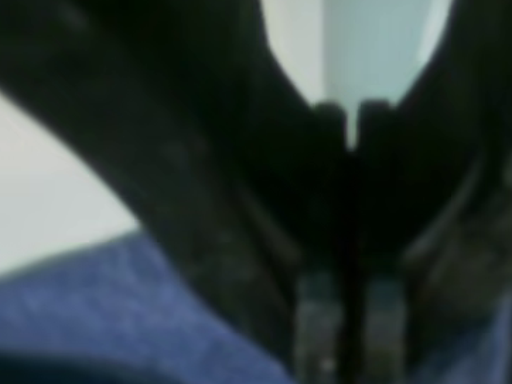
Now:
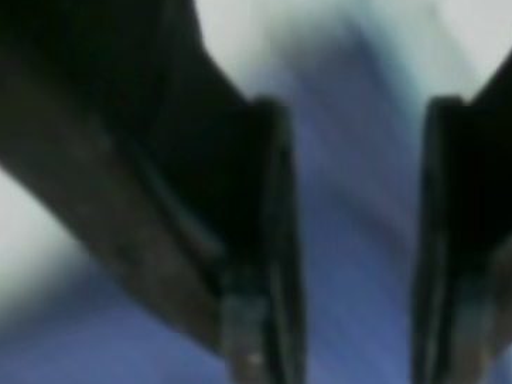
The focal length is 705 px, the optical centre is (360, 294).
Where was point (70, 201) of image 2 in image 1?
on the gripper
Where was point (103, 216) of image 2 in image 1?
on the gripper
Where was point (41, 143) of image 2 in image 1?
on the gripper
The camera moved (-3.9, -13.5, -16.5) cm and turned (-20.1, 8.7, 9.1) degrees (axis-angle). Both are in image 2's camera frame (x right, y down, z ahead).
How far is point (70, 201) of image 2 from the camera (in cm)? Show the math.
Match in image 1: it moves with the camera, so can't triangulate
Estimated depth ≈ 7.0 cm
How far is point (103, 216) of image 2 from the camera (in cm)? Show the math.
Match in image 1: it moves with the camera, so can't triangulate
Estimated depth ≈ 7.1 cm
